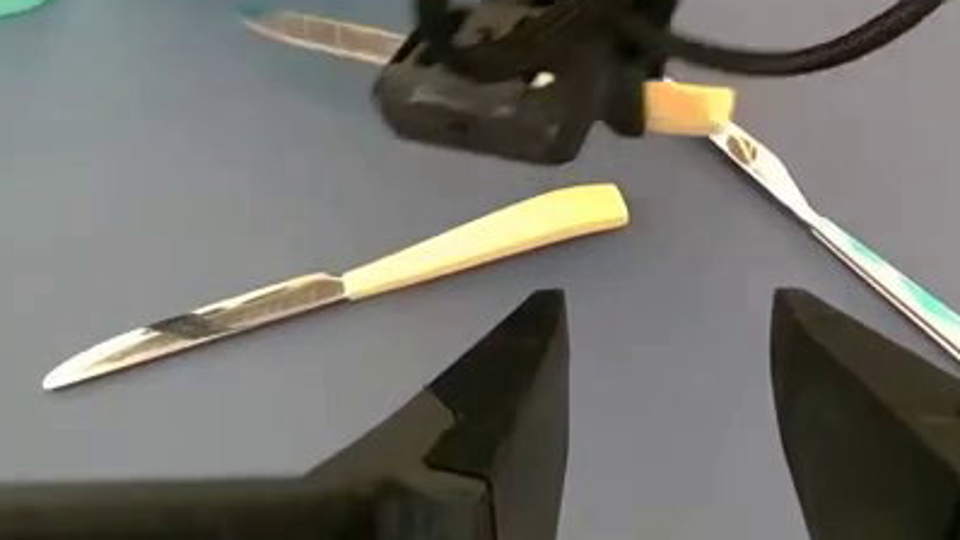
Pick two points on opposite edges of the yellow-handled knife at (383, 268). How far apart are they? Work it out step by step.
Real size: about 20.7 cm
Edges: (73, 357), (620, 200)
Apparent size = sqrt((620 - 73)^2 + (357 - 200)^2) = 569 px
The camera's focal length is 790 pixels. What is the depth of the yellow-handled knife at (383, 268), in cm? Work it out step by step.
Depth = focal length * real size / apparent size = 790 * 20.7 / 569 = 28.7 cm
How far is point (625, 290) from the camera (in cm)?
29.5
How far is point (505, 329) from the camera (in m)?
0.093
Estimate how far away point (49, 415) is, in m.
0.270
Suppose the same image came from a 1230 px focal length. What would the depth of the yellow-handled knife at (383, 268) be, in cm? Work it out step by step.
Depth = focal length * real size / apparent size = 1230 * 20.7 / 569 = 44.7 cm
